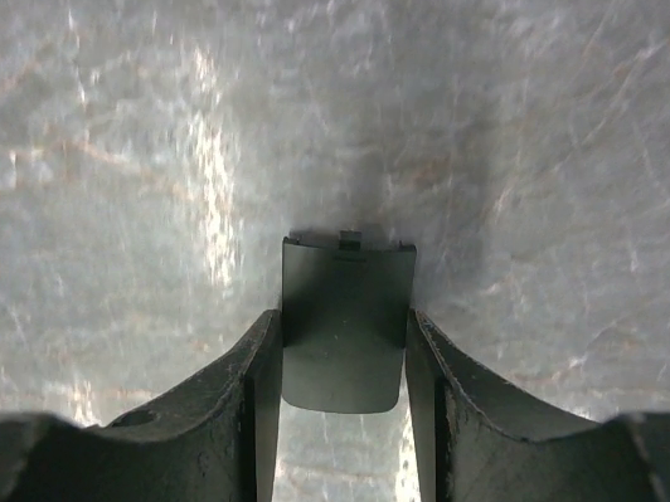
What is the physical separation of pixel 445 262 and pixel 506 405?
70 millimetres

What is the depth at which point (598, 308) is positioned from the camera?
0.472 feet

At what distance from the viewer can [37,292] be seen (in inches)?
6.39

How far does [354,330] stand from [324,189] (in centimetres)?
4.2

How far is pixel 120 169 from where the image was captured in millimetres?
143

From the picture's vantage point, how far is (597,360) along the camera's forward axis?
0.151 metres

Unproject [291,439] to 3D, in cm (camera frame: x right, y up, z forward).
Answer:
(-1.5, -6.8, 17.6)

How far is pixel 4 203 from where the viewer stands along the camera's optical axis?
5.94 inches

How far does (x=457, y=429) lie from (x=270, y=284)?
90 mm

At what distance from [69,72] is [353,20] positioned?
77 mm

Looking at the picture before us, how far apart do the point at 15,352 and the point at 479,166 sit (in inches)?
6.55

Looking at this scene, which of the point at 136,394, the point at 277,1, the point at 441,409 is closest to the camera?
the point at 441,409

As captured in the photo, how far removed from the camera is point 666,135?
0.405 feet

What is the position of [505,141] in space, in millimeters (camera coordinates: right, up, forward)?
(45, 29, 129)

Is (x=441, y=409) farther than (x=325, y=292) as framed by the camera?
No

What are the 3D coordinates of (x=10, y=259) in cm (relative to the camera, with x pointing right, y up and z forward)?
(-10.3, -0.3, 15.9)

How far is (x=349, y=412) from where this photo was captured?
15.8cm

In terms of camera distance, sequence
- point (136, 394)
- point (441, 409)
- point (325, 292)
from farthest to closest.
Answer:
1. point (136, 394)
2. point (325, 292)
3. point (441, 409)

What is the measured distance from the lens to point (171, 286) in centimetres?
15.6

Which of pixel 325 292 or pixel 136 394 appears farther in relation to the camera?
pixel 136 394

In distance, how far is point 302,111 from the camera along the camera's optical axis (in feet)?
0.431

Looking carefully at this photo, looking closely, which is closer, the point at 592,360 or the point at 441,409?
the point at 441,409

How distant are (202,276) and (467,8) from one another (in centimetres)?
10.5
